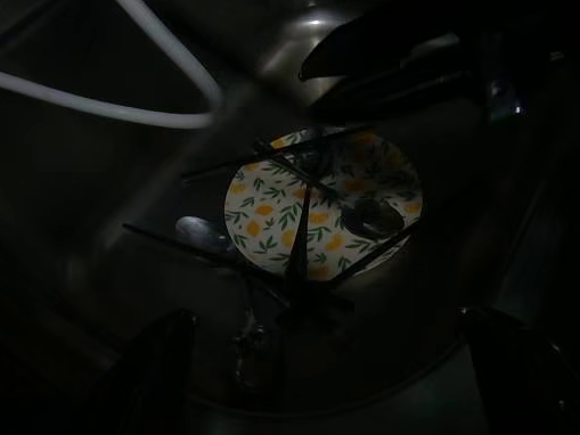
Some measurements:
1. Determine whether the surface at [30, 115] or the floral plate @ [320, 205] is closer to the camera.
surface at [30, 115]
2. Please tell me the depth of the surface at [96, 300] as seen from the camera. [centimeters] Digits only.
37.7
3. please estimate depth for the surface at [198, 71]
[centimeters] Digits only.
26.9
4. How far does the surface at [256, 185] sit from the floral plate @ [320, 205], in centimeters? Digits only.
6.9
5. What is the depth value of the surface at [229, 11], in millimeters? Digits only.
484
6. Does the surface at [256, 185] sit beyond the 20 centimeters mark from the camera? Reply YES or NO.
YES
